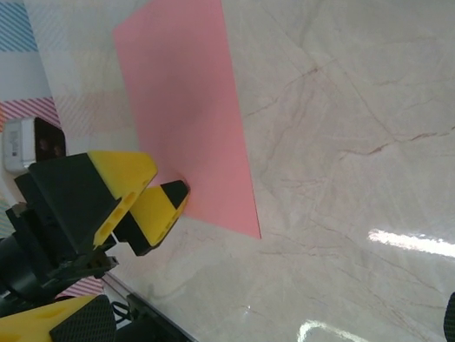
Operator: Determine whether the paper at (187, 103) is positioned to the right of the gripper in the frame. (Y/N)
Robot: N
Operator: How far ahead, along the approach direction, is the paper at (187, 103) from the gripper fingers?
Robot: about 21.7 cm
